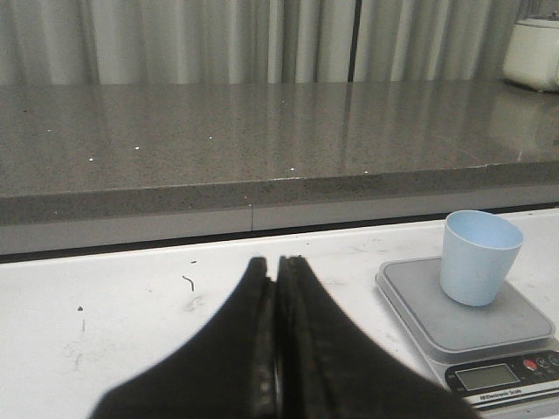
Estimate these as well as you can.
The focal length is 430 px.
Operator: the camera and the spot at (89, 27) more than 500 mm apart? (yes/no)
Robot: Yes
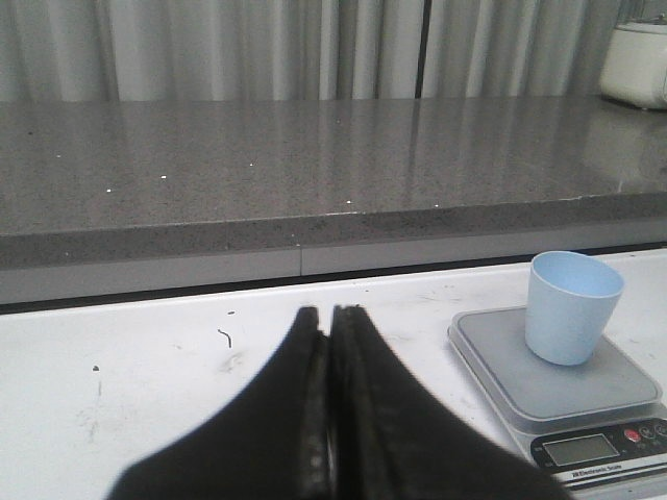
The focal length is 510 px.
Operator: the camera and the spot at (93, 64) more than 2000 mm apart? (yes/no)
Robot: No
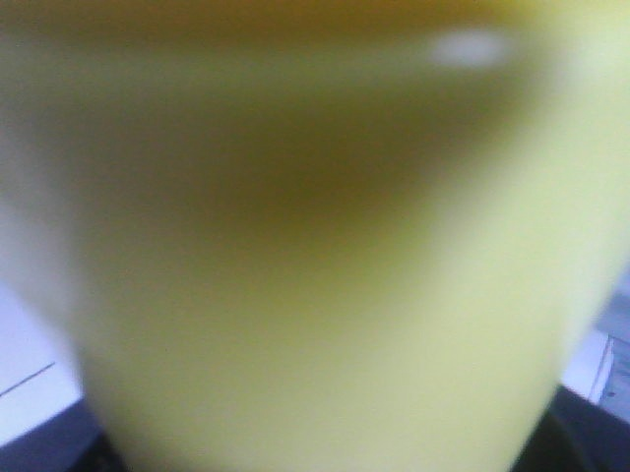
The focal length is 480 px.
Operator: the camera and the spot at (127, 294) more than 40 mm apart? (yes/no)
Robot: Yes
